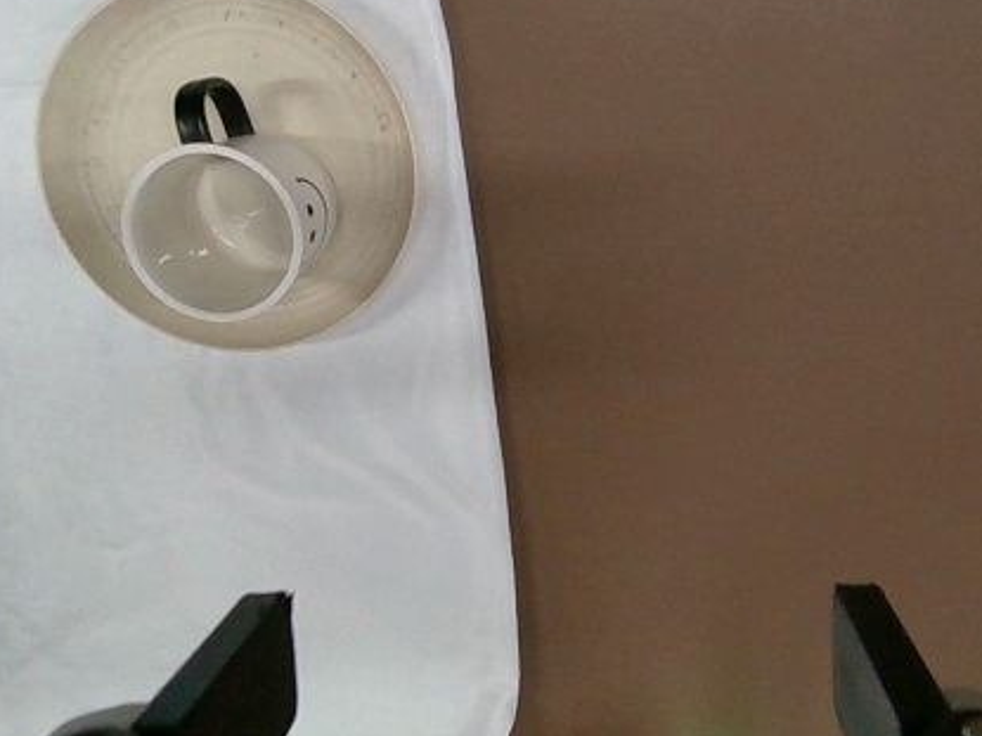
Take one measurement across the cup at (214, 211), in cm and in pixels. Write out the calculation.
Actual size: about 10.8 cm
Edge pixels: (149, 287), (280, 137)
Size in pixels = sqrt((280 - 149)^2 + (287 - 137)^2) = 199 px
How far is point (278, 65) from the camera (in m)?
0.543
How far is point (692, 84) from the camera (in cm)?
55.6
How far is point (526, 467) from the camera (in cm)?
62.0
